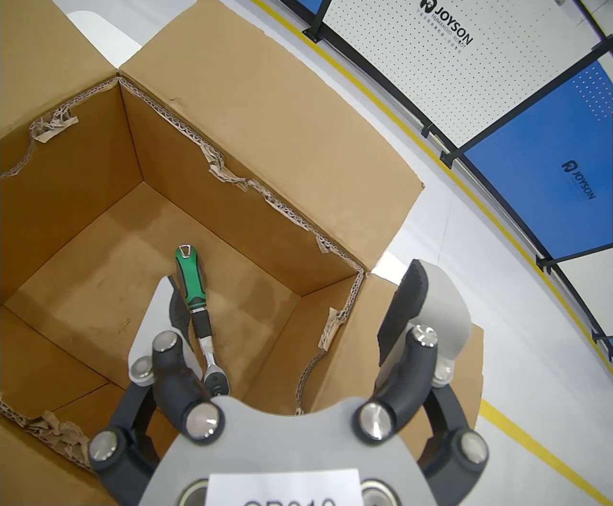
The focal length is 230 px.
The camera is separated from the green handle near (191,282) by 29 centimetres.
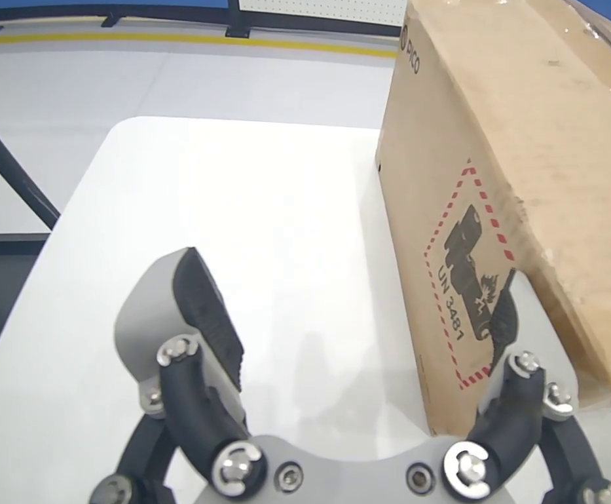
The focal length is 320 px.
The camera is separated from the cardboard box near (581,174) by 10 centimetres.
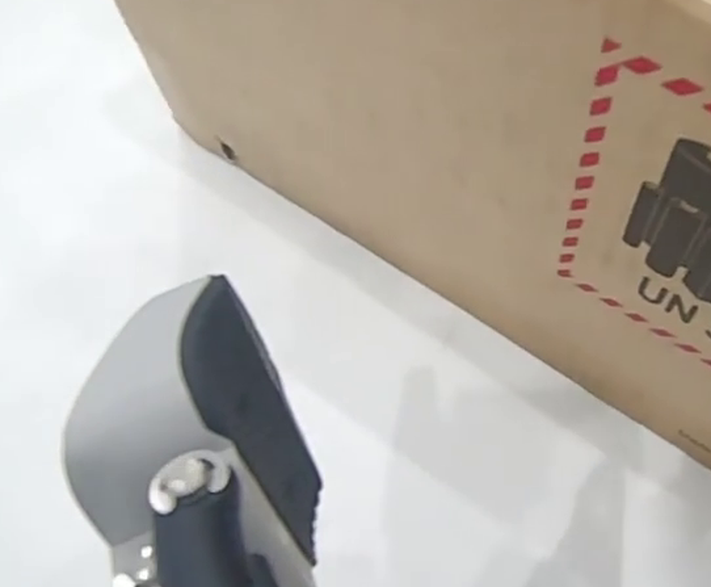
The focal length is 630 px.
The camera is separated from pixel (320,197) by 26 centimetres.
